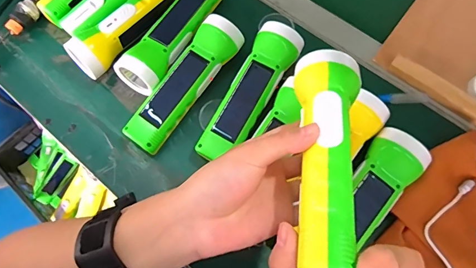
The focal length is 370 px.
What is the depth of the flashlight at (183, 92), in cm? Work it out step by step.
Edges: (232, 22), (135, 143)
Actual size ≈ 17.7 cm
Size in pixels = √((232 − 135)² + (143 − 22)²) = 155 px
Distance = focal length × actual size / size in pixels = 370 × 17.7 / 155 = 42.3 cm
